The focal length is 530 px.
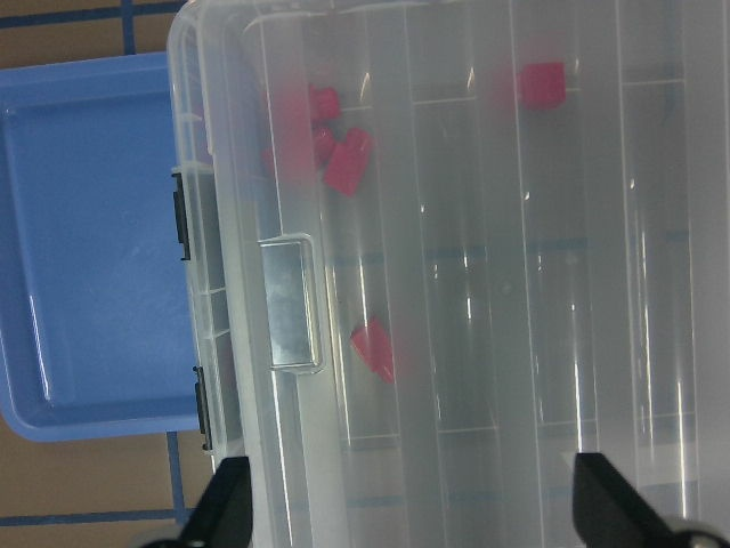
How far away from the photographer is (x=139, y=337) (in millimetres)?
488

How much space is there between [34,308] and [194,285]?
0.299 m

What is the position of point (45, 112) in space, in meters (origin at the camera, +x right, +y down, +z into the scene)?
(-0.289, -0.147, 0.472)

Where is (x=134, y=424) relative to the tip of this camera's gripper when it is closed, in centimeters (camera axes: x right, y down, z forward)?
(-22.0, 7.4, 31.0)

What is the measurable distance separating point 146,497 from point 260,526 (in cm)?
24.3

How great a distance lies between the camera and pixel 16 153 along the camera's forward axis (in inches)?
18.76

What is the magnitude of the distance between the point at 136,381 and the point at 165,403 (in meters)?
0.036

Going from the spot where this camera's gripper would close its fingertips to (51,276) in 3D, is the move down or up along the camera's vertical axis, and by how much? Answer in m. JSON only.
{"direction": "up", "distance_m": 0.057}

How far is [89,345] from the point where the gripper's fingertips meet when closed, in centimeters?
42.6

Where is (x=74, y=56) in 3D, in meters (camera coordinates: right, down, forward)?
(-0.260, -0.195, 0.468)

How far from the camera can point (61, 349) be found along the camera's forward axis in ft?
1.611

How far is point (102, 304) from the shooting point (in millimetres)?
487

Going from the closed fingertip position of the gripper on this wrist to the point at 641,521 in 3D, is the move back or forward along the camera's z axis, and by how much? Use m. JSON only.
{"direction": "back", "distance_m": 0.050}

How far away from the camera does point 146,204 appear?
1.567ft

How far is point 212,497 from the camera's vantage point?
12.3cm

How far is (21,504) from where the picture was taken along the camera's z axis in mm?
506

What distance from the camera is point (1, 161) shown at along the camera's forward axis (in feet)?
1.557

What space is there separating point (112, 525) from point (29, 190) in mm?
325

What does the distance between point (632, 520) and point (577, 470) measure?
29 millimetres

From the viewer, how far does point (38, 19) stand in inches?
18.35

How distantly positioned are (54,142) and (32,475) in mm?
314

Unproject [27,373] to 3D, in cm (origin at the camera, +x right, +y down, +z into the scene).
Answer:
(-31.1, 8.9, 48.3)
